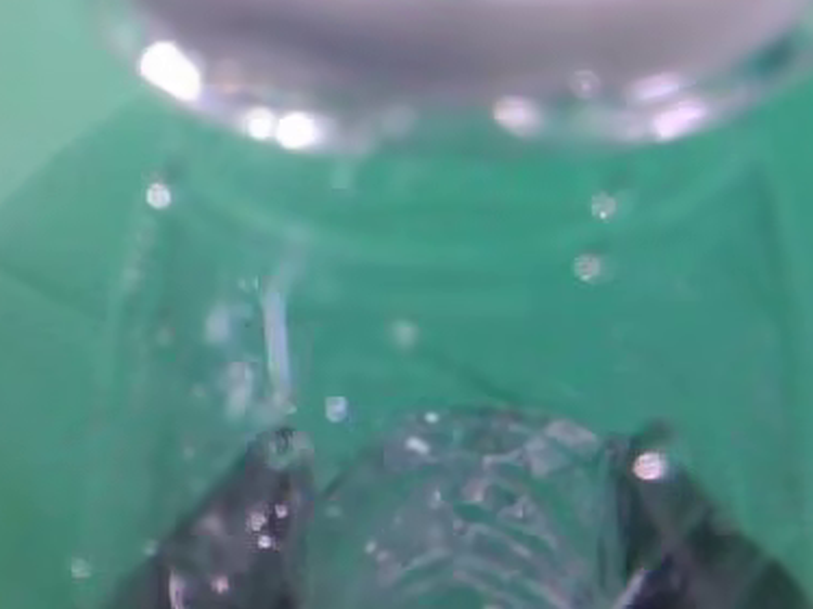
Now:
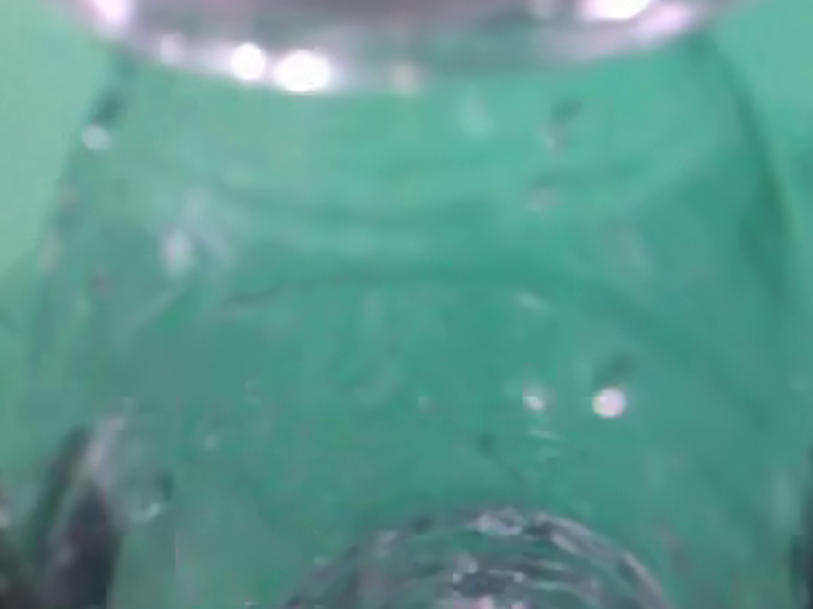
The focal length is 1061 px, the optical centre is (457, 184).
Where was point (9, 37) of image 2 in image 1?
out of view
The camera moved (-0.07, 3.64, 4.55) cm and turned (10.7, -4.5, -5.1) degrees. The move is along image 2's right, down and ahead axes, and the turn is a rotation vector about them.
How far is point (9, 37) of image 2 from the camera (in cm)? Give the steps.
In image 1: out of view, so can't triangulate
Depth by eye ≈ 37.2 cm
